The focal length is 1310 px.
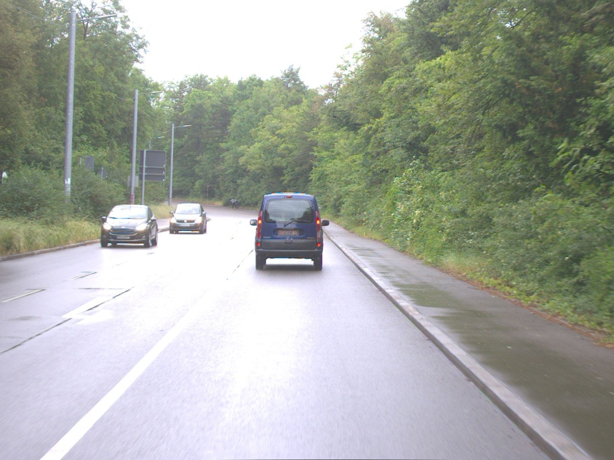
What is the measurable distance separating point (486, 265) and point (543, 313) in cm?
1014

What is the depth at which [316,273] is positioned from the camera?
98.0 ft

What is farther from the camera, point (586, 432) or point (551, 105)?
point (551, 105)

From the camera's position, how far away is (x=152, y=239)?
4599cm

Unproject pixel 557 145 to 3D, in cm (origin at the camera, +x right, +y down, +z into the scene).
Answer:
(380, -127, 1989)

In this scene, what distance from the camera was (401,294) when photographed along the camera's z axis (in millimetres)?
21845

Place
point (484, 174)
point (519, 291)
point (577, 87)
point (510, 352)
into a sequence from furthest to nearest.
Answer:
1. point (484, 174)
2. point (519, 291)
3. point (577, 87)
4. point (510, 352)

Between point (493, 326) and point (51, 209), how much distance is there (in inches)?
1159

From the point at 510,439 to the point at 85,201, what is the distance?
3967 cm

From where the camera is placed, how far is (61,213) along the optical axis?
43.8m

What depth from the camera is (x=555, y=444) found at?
8167 mm

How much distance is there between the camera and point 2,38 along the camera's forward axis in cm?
3394

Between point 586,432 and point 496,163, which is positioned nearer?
point 586,432

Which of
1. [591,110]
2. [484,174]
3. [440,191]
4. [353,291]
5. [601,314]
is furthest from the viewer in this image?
[440,191]

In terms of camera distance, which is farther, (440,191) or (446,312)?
(440,191)

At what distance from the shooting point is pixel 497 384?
11065mm

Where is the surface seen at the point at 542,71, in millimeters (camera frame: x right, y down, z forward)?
(3671, -2457, 20395)

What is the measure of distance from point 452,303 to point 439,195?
65.3 feet

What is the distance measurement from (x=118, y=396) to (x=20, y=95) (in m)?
24.7

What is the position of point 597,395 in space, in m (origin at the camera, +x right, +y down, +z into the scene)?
(2.27, 1.29, 10.26)

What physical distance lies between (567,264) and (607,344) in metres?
4.88

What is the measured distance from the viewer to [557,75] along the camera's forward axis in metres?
20.4

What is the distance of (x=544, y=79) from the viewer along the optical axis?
67.1 feet
